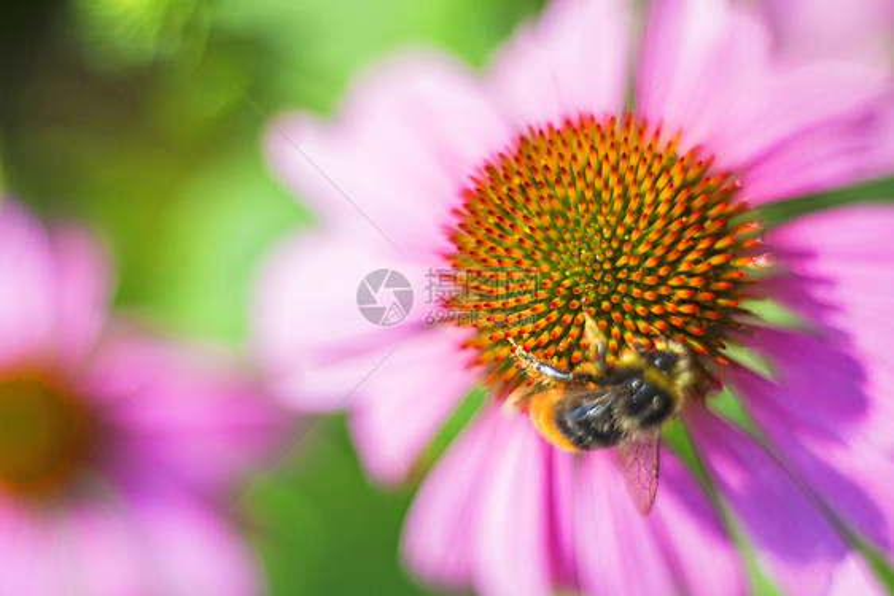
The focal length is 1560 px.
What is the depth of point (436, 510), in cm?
18.0
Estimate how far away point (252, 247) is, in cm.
23.9
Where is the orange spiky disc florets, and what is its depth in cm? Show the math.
Pixel: (598, 247)
Edges: (452, 266), (757, 228)
Size in pixels = sqrt((757 - 452)^2 + (266 - 228)^2) = 307 px
Actual size: about 3.2 cm
Depth = focal length * actual size / size in pixels = 1560 * 3.2 / 307 = 16.3 cm
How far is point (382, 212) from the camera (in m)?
0.178
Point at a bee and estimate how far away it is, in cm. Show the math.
Pixel: (613, 406)
Edges: (522, 390), (672, 417)
Size in pixels = sqrt((672 - 522)^2 + (417 - 390)^2) = 152 px
Actual size: about 1.5 cm
Depth = focal length * actual size / size in pixels = 1560 * 1.5 / 152 = 15.4 cm
